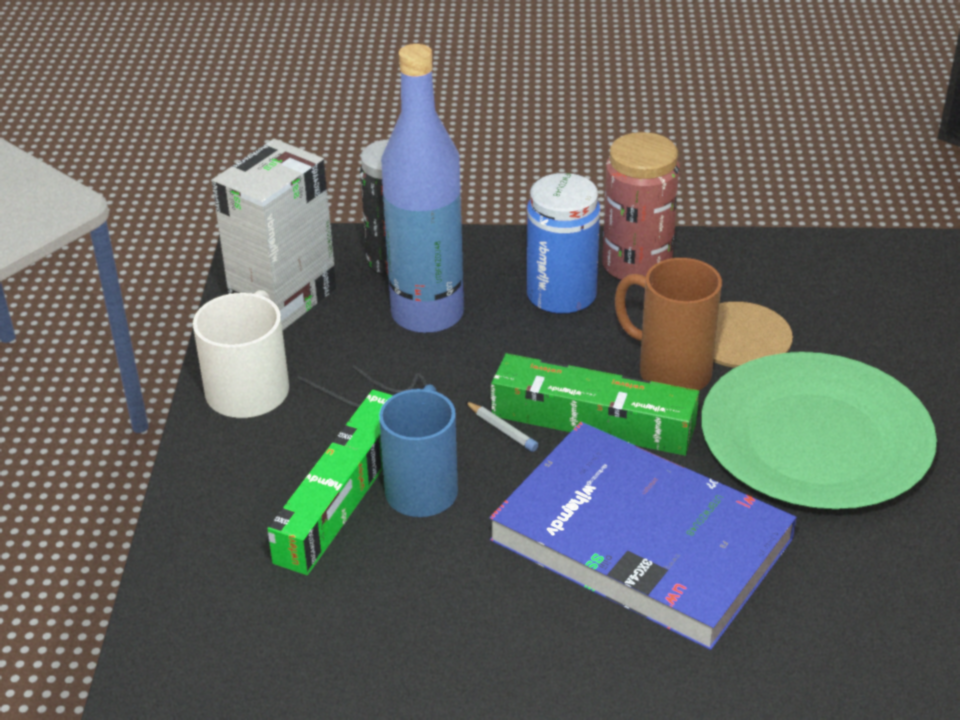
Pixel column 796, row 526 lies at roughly one hundred thirty-eight centimetres from the camera.
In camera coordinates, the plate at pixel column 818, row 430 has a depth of one hundred forty-six centimetres.
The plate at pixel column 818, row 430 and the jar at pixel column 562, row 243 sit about thirty-one centimetres from each other.
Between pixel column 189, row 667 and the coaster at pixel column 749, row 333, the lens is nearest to pixel column 189, row 667.
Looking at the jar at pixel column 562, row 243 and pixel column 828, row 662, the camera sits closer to pixel column 828, row 662.
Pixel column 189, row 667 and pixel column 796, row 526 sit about fifty-four centimetres from each other.
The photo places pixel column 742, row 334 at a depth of one hundred fifty-eight centimetres.
